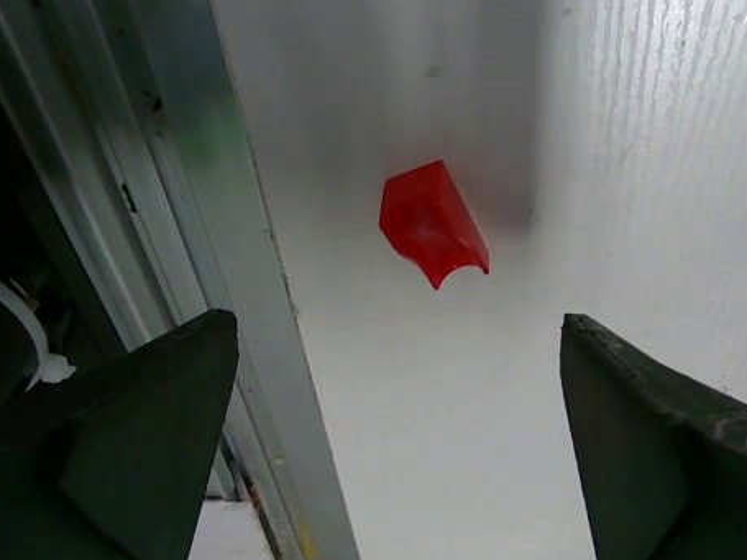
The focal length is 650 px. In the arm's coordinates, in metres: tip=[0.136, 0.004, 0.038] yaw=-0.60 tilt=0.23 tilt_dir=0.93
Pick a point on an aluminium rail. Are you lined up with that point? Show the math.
Aluminium rail: at (151, 166)
Where the gripper would land: (397, 242)
Error right in the image ≈ -0.065 m
Error up in the image ≈ 0.019 m
Image right, in the arm's axes = (cos(yaw), sin(yaw)) = (cos(-0.60), sin(-0.60)) = (0.825, -0.565)
Image up, in the arm's axes = (-sin(yaw), cos(yaw)) = (0.565, 0.825)
Move = error right × image right + error up × image up = -0.065 × (0.825, -0.565) + 0.019 × (0.565, 0.825) = (-0.043, 0.052) m
Target = tip + move = (0.136, 0.004) + (-0.043, 0.052) = (0.093, 0.056) m
Distance to move = √((-0.043)² + 0.052²) = 0.067 m
Lined up (within 0.02 m)? 0.067 ≥ 0.02, so no
